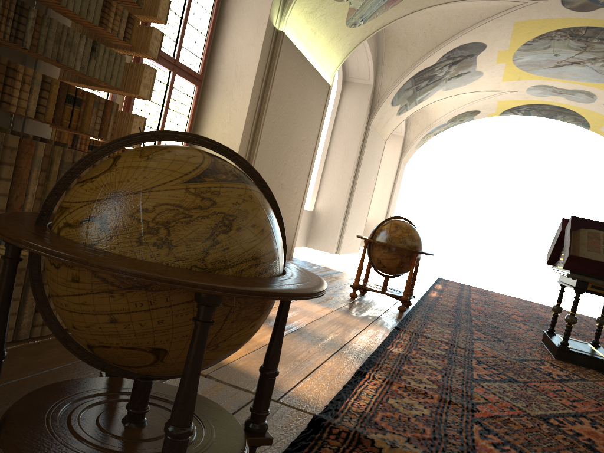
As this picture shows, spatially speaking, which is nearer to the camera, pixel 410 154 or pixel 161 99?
pixel 161 99

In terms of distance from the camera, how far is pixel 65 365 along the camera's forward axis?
3.16m

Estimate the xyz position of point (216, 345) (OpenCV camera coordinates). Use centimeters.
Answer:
(-30, 39, 185)

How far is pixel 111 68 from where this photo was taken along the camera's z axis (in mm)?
4029

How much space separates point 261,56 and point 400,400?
6215 mm

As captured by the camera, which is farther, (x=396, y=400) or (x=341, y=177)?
(x=341, y=177)

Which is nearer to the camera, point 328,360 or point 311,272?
point 311,272

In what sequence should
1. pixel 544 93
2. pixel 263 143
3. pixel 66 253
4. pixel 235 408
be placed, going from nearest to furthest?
1. pixel 66 253
2. pixel 235 408
3. pixel 263 143
4. pixel 544 93

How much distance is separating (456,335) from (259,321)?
5616 mm

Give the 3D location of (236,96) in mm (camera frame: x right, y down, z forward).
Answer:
(-1061, -2266, 8434)

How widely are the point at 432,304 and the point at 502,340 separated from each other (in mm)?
2270

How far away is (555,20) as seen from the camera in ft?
44.5

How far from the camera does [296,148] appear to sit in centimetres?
1061

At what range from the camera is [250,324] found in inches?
75.6

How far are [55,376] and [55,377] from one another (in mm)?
17

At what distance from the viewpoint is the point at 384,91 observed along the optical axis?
15.8m

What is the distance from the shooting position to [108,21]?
3820 millimetres

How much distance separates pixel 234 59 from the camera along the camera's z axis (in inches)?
333

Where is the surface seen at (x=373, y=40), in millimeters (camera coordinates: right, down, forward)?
(1968, -5425, 14478)

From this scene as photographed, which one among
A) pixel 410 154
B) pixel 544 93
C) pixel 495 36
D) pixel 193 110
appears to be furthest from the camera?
pixel 410 154

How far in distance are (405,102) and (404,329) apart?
41.3ft

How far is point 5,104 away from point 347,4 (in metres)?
8.14

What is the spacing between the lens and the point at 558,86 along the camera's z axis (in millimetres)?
18779
